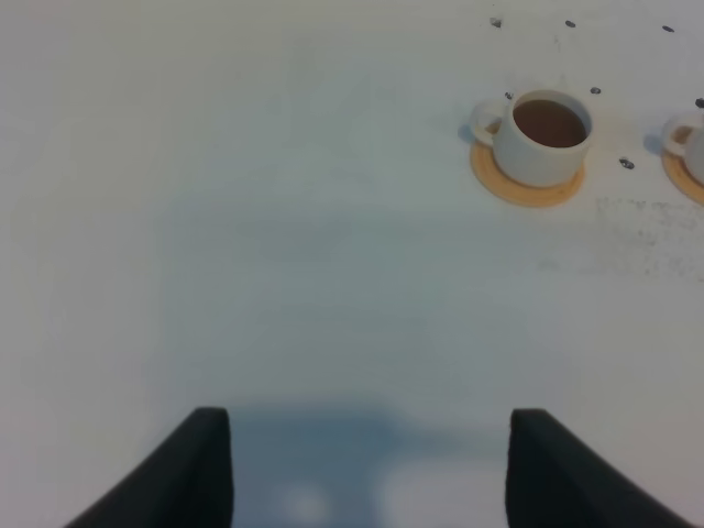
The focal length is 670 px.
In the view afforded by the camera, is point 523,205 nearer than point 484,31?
Yes

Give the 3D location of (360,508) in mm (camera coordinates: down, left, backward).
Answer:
(110, -1, -308)

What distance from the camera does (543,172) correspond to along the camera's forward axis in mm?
402

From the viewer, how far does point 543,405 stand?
34.3 centimetres

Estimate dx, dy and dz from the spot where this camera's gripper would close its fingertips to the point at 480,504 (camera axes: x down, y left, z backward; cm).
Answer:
(8.0, -5.3, -18.9)

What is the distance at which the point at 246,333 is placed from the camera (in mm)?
355

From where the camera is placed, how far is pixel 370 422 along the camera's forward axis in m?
0.331

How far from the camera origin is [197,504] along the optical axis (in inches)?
3.46

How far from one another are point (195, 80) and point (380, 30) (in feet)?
0.479

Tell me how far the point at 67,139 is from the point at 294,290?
0.598 ft

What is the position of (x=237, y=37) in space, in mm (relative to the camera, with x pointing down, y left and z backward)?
(-168, 88, -490)

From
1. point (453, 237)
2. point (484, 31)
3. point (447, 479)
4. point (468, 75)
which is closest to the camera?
point (447, 479)

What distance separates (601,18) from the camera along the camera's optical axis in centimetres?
53.5

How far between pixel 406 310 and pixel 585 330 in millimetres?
99

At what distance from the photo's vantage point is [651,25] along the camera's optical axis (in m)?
0.534

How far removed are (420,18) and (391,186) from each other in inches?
6.91

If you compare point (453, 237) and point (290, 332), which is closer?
point (290, 332)

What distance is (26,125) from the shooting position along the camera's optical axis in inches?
16.85

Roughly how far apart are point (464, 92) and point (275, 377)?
25.4cm

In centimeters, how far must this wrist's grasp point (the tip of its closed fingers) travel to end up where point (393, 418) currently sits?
21.5

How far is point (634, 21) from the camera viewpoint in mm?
536

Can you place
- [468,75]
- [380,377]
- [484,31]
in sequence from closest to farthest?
[380,377]
[468,75]
[484,31]

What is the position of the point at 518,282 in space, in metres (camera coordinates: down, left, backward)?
(0.008, -0.093, -0.387)

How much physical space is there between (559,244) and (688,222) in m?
0.088

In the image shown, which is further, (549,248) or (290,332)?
(549,248)

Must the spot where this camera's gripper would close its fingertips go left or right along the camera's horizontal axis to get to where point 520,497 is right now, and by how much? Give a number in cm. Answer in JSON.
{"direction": "right", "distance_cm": 2.2}

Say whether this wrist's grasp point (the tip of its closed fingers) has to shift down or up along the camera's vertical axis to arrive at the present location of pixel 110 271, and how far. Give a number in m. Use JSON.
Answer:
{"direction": "up", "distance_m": 0.028}
